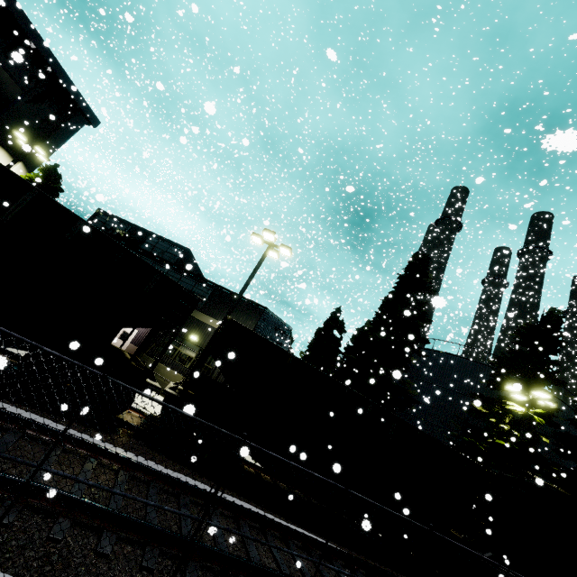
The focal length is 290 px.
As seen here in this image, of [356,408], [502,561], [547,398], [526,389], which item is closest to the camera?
[356,408]

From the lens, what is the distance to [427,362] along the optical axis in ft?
85.9

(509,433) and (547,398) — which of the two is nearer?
(547,398)

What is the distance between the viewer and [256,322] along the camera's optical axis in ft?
62.2

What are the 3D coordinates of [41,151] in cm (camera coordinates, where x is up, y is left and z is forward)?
(961, 1723, 2016)

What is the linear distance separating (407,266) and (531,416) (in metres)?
13.4

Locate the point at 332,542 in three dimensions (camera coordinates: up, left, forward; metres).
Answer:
(-8.00, -1.38, 9.09)

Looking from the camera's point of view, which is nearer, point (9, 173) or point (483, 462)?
point (9, 173)

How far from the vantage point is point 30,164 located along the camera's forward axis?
72.3ft

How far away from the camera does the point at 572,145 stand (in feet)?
3.76

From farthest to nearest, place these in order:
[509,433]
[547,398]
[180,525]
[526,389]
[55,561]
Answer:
1. [509,433]
2. [526,389]
3. [547,398]
4. [180,525]
5. [55,561]

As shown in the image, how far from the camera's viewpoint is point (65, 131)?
23.2m

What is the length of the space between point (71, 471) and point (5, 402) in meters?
2.94

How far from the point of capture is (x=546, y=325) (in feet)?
60.4

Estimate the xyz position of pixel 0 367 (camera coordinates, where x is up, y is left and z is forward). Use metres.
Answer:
(-0.79, 2.88, 2.88)

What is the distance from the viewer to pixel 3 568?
309cm

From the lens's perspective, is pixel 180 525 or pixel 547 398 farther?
pixel 547 398

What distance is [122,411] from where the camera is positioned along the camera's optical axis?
837cm

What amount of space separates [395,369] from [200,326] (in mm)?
14840

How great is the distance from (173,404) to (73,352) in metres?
3.13

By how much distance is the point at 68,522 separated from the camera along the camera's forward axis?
3.88 meters

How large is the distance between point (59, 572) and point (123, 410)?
5457 millimetres

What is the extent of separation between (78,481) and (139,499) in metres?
0.70
